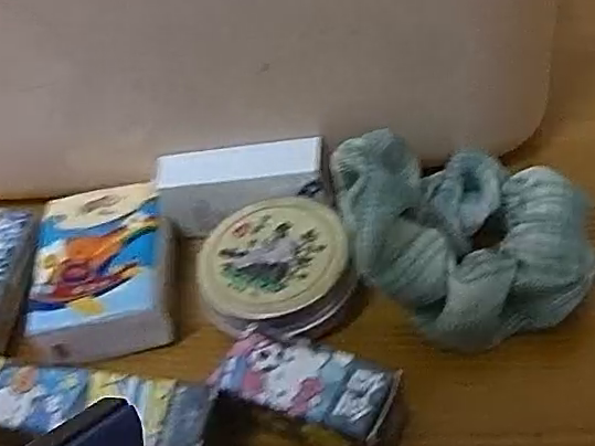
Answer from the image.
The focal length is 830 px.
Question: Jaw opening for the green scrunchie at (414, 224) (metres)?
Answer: Approx. 0.079 metres.

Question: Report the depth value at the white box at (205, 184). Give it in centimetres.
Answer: Approx. 27.8 centimetres.

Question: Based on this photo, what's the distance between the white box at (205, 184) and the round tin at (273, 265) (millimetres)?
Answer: Approx. 42 millimetres.

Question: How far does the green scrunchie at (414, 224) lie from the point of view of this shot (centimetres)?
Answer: Approx. 24.4 centimetres.

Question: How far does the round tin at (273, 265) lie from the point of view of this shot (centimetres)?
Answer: Approx. 26.0 centimetres.

